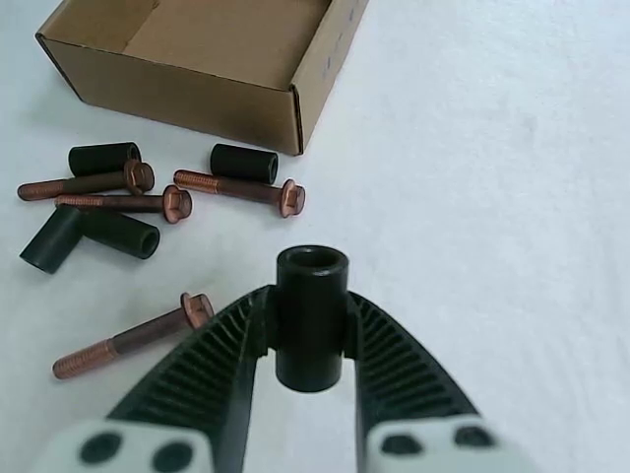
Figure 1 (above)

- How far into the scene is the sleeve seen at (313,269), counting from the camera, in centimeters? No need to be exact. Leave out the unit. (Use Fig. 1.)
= 13
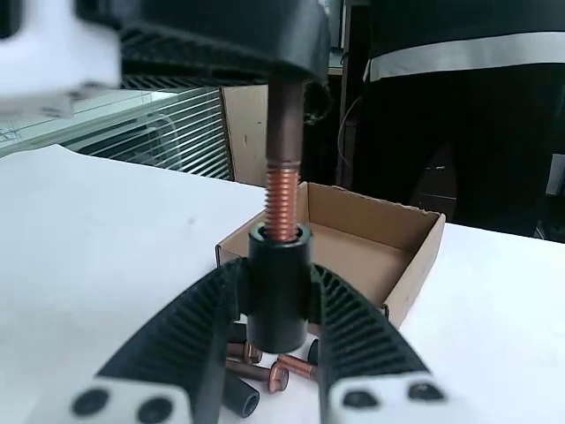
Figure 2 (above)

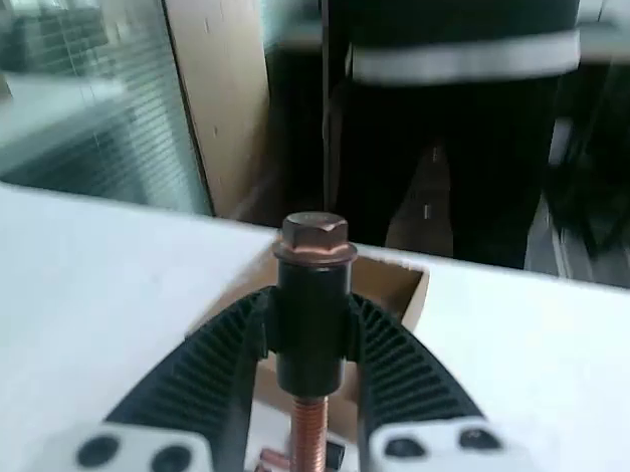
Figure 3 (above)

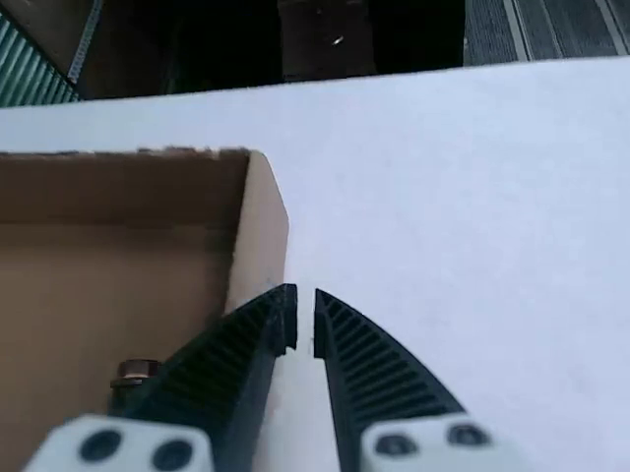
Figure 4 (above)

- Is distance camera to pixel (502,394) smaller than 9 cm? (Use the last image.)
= no
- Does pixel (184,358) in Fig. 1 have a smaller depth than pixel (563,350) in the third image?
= yes
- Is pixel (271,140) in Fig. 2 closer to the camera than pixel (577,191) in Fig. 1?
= yes
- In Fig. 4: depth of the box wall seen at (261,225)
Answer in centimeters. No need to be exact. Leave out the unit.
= 16
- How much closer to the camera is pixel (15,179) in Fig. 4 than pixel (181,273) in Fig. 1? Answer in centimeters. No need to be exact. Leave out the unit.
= 6
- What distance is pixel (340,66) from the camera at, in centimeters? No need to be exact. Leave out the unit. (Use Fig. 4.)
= 102
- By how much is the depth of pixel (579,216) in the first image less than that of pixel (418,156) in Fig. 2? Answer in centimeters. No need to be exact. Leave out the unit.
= 60
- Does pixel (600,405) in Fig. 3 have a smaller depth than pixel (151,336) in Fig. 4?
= no
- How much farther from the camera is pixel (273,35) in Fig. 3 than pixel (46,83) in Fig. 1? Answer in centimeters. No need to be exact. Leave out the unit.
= 108
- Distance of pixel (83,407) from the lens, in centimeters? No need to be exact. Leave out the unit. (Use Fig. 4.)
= 17
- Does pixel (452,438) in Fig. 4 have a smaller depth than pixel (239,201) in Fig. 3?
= yes
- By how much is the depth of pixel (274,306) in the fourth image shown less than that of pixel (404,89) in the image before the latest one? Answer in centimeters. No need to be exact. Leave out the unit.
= 63
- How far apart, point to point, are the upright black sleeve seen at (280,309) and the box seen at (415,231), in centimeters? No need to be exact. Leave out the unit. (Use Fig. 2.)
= 29
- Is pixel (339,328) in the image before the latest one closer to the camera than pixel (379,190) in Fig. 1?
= yes
